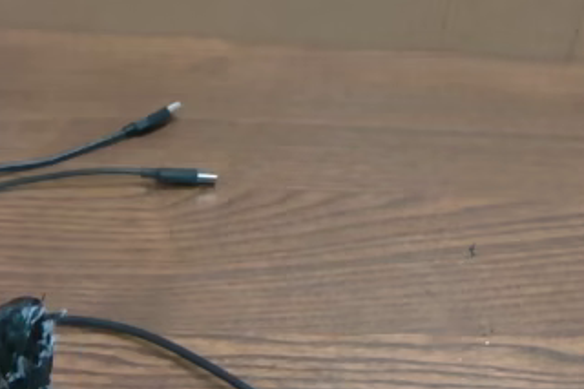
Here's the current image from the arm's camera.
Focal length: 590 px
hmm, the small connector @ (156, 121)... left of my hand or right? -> left
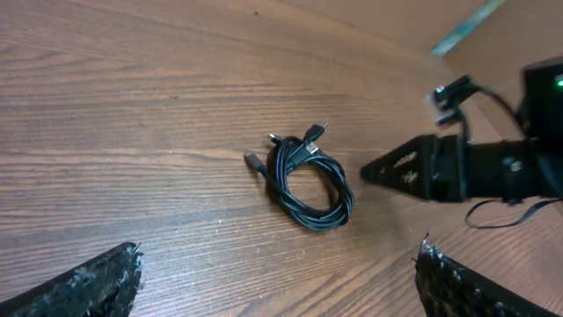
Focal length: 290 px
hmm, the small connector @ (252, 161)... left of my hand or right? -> left
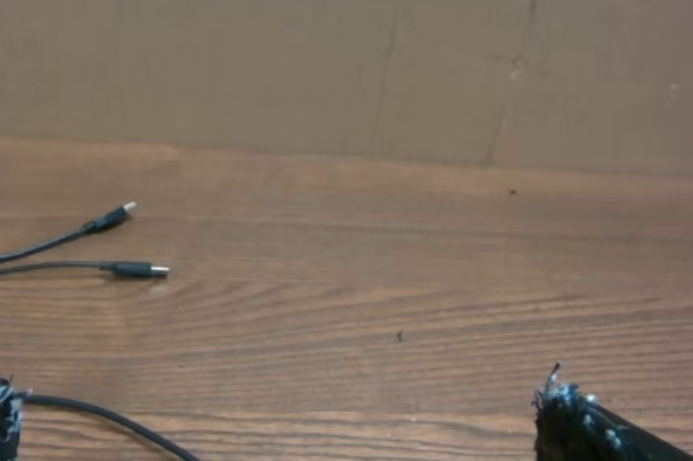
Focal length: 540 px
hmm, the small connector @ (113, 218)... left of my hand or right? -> left
